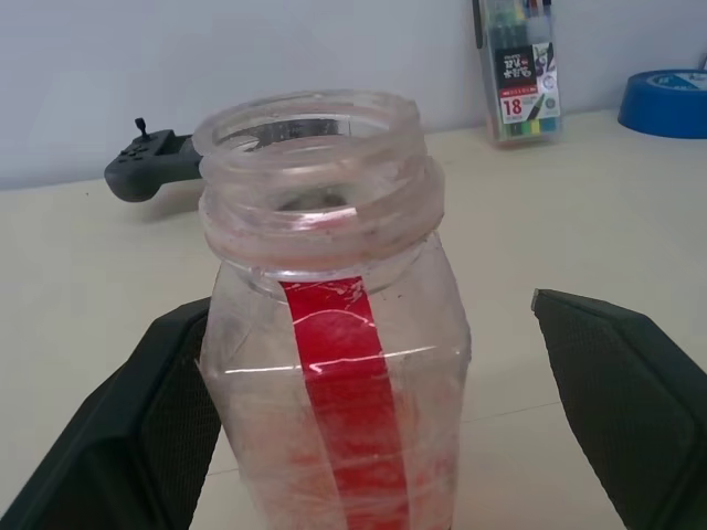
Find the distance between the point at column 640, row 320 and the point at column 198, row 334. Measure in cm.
7.6
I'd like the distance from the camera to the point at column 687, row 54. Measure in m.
0.515
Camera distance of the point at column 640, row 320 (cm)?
7.4
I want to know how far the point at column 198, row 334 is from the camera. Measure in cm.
7.5
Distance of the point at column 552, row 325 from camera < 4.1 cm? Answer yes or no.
No.
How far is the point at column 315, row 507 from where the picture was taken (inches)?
3.4
